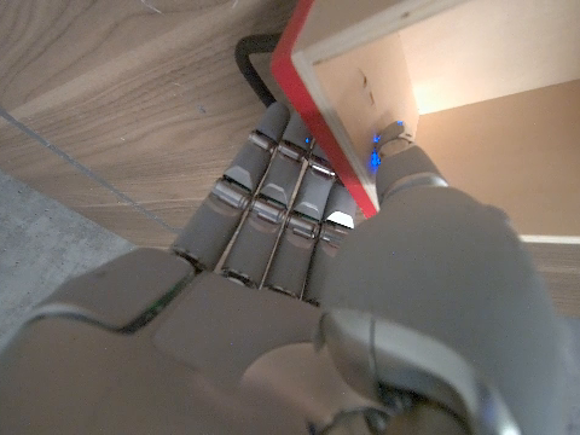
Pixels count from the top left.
What's the z-distance of point (11, 296) from the camera? Tell me briefly. 19.5 inches from the camera.
Distance to point (567, 286) exceeds distance to point (12, 91) by how much? Tell me briefly. It's 1.8 inches farther away.
Determine whether point (175, 18) or point (172, 156) is closer to the camera. Tell me briefly. The closer one is point (175, 18).
Point (207, 133) from point (11, 296), distance? Tell me briefly. The distance is about 20.7 inches.
Compute the depth of point (163, 181) in camera coordinates. Tell me briefly. It's 14.7 inches away.
